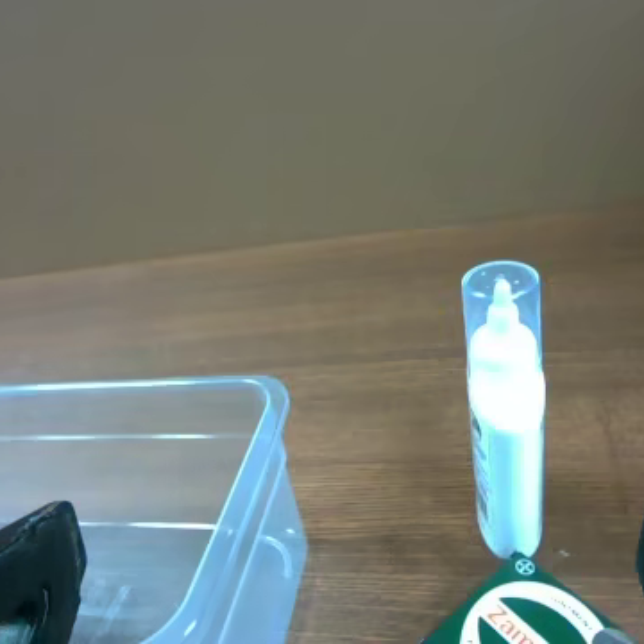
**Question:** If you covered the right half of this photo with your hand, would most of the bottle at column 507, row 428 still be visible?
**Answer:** no

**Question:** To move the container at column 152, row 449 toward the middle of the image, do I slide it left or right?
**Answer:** right

